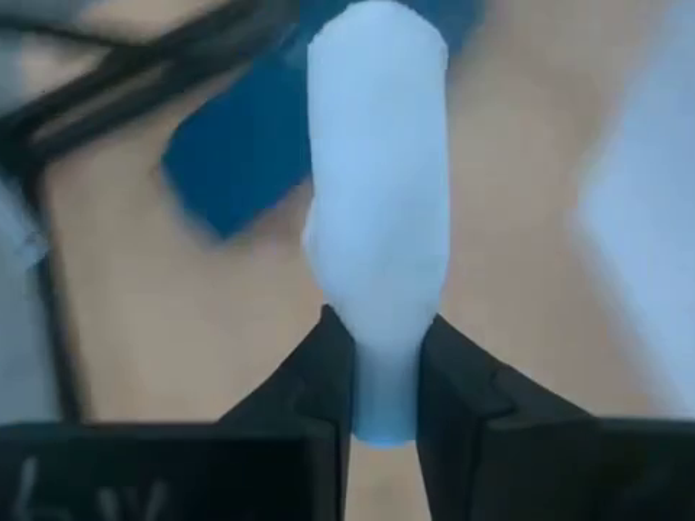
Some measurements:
Estimate depth: point (459, 230).
Answer:
15.3 in.
How far away does point (614, 222) sit from the point where this was shot?
Answer:
14.7 in.
dist point (459, 230) to point (164, 83)?
Answer:
13.4 in.
how far is point (200, 238) from point (614, 222) in real life
Answer:
13.7 in.
